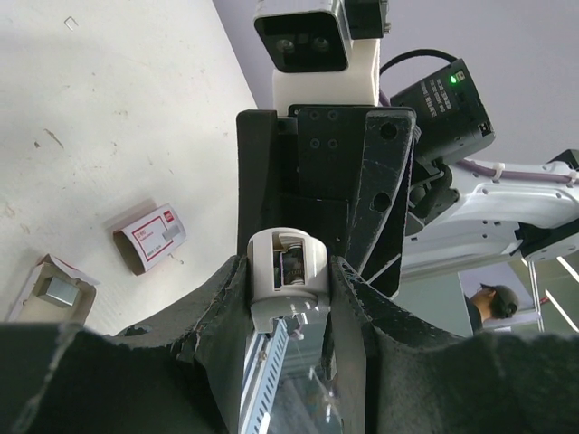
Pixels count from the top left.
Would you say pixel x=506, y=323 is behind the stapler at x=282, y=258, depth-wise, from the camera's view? yes
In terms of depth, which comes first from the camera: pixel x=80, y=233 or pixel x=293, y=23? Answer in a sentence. When pixel x=80, y=233 and pixel x=293, y=23 are compared by distance to the camera, the closer is pixel x=293, y=23.
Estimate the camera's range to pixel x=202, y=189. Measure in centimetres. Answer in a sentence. The camera depth at pixel x=202, y=189 is 41.8 cm.
